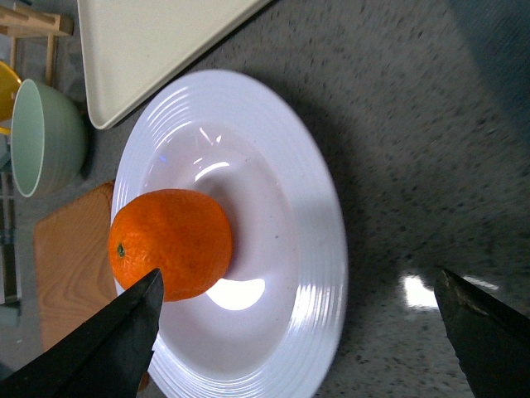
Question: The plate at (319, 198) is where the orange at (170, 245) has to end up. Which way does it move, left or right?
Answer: Right

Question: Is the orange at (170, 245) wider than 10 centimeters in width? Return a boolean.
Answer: False

